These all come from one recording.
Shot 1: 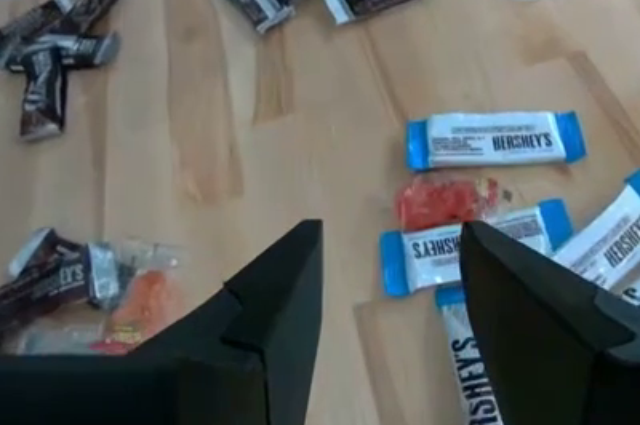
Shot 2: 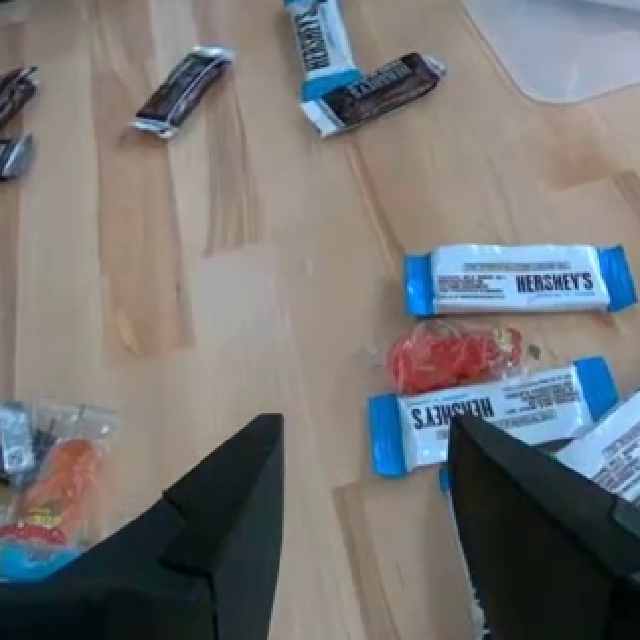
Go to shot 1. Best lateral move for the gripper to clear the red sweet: left.
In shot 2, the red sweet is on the right.
